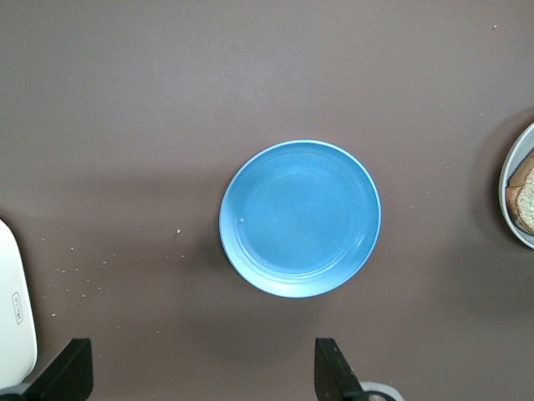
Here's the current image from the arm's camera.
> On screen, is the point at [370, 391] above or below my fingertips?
The point at [370, 391] appears below the fingertips in the frame.
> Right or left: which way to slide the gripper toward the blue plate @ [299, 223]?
Pretty sure it's right.
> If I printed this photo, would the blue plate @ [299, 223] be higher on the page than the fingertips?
Yes.
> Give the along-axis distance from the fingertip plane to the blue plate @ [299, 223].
Roughly 31.8 cm.
